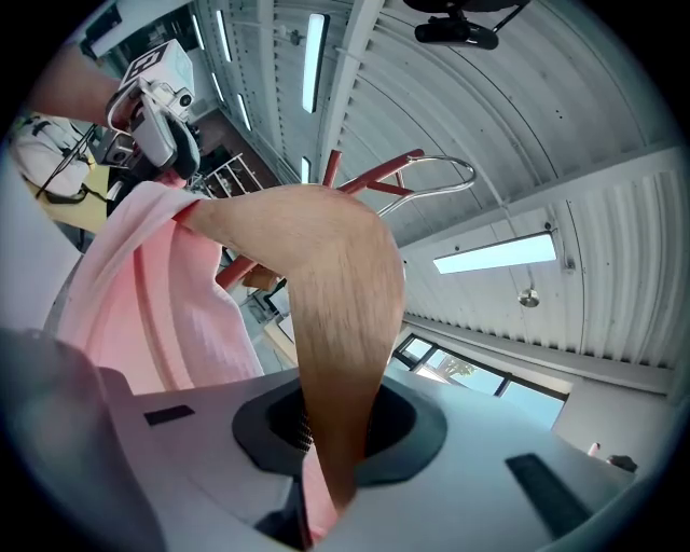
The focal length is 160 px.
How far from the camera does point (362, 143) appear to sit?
5.673 feet

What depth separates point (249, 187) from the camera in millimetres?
4161

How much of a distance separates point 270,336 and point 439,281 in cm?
251.8

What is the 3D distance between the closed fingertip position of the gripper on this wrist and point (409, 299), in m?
4.065

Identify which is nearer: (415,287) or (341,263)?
(341,263)

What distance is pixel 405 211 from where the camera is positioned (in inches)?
80.24

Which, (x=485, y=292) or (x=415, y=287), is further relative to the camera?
(x=415, y=287)

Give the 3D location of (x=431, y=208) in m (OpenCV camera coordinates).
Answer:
(0.984, -0.798, 1.662)

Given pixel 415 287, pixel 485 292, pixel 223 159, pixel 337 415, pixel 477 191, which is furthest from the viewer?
pixel 223 159

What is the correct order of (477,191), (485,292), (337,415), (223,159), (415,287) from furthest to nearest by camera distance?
(223,159), (415,287), (485,292), (477,191), (337,415)

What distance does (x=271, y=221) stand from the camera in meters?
0.063

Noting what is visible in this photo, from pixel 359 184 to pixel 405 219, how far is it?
2120mm

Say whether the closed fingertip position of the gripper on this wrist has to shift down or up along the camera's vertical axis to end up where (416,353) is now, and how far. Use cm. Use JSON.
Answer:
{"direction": "down", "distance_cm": 174.0}

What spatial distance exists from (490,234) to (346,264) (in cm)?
188.3

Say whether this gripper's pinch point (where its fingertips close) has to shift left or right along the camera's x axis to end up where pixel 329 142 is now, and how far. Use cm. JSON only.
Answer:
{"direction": "left", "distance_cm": 24.3}

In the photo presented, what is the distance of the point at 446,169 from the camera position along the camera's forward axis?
1.197 m

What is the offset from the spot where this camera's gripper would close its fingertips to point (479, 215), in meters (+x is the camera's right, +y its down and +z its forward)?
(1.115, -0.577, 0.975)

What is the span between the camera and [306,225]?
0.062 metres

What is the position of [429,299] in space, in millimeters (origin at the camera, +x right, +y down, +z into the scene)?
(1672, 430, 3036)

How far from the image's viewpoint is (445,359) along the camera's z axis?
8.992ft

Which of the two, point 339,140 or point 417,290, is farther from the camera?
point 417,290

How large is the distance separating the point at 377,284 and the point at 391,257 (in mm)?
12

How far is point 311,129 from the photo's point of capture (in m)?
2.203

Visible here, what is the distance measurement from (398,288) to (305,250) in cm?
3.9

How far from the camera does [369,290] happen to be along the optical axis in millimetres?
60

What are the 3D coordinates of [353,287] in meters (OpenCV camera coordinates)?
(0.003, 0.004, 0.060)

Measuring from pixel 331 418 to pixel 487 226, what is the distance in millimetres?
1871
